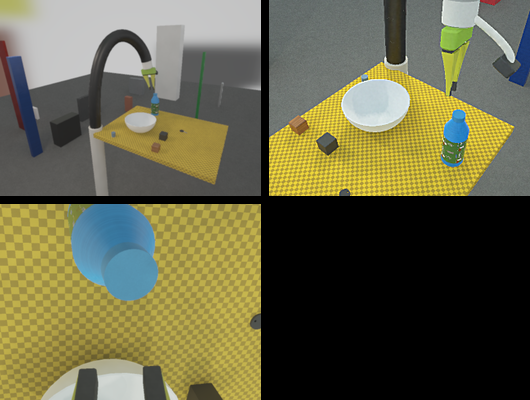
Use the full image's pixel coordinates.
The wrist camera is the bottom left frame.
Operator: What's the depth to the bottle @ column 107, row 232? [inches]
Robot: 6
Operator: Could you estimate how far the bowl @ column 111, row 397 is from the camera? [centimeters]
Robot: 42
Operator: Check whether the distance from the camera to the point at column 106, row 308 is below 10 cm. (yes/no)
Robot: no
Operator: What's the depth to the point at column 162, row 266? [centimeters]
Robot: 33
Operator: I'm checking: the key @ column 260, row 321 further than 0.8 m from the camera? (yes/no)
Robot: no
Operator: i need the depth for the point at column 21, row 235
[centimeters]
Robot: 28
